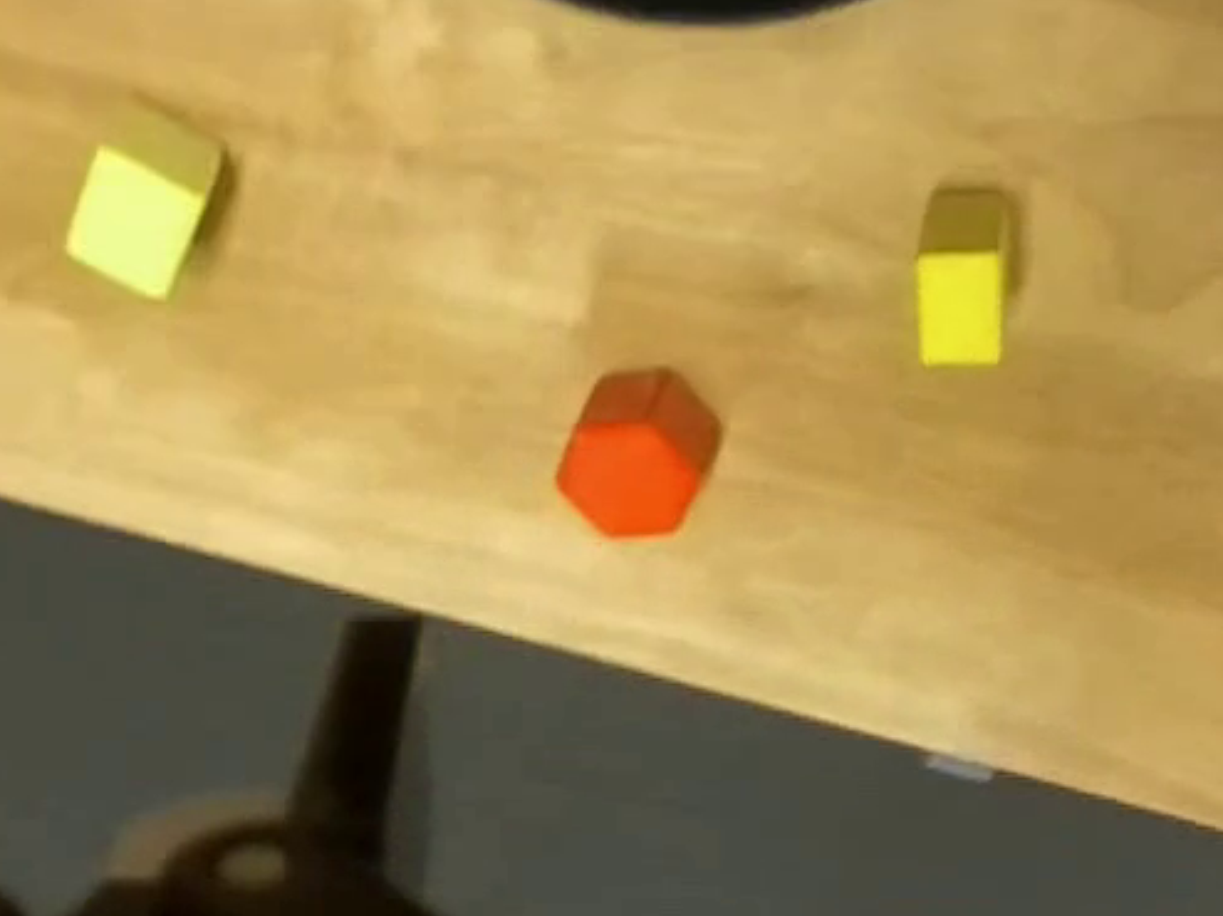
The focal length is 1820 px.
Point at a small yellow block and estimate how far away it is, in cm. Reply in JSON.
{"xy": [157, 167], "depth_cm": 45.1}
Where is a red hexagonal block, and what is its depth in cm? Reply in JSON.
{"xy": [652, 432], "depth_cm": 45.9}
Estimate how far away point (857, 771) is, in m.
1.017
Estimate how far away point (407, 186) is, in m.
0.468
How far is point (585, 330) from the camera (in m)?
0.480
